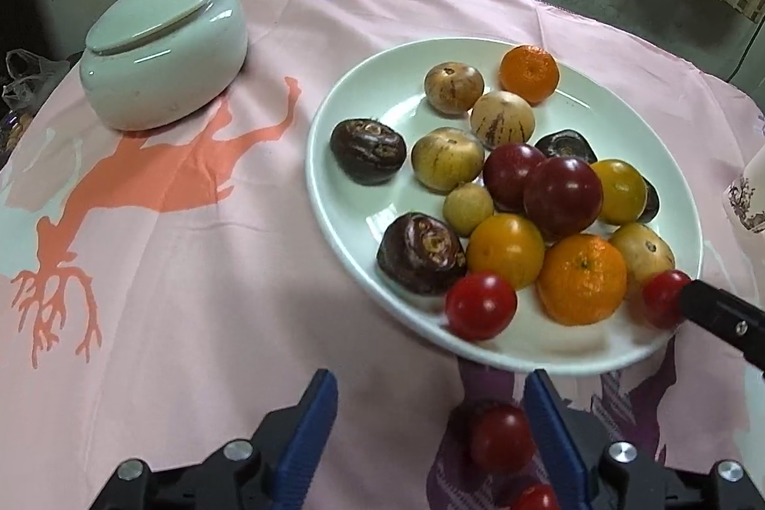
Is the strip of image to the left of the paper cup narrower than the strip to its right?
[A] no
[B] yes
A
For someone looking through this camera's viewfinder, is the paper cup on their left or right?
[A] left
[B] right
B
